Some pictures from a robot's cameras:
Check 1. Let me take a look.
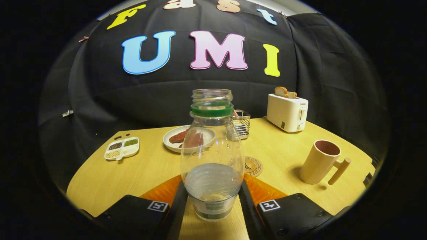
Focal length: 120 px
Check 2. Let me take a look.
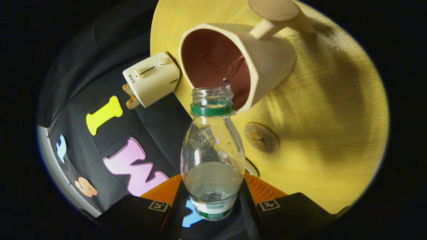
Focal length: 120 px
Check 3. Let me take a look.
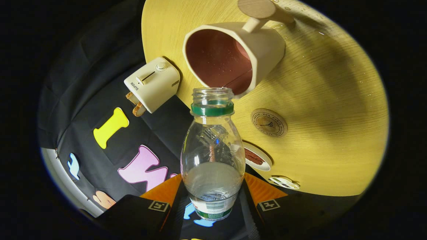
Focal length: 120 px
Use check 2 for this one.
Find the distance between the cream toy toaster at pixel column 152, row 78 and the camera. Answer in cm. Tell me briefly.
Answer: Around 29.9 centimeters.
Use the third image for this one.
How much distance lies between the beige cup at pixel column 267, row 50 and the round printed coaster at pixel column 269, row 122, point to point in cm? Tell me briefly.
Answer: Best guess: 21.9 centimeters.
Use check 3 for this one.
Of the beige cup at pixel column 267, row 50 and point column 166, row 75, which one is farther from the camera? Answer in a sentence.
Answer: That's point column 166, row 75.
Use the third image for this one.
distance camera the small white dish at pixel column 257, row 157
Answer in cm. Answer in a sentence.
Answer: It's about 37.8 centimeters away.
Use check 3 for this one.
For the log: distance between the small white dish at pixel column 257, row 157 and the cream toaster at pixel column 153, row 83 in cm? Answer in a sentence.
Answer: It comes to 43.6 centimeters.
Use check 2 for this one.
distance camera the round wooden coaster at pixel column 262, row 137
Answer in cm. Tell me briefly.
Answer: About 25.7 centimeters.
